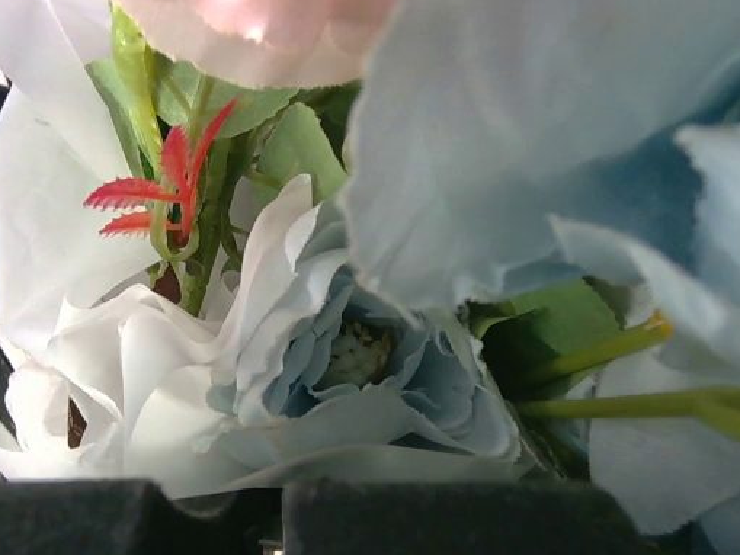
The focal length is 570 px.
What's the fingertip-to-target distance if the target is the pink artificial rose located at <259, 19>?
The separation between the fingertips and the pink artificial rose located at <259, 19> measures 0.112m.

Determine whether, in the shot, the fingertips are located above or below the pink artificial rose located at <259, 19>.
In the shot, the fingertips are below the pink artificial rose located at <259, 19>.

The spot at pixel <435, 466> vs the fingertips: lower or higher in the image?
The spot at pixel <435, 466> is lower in the image.

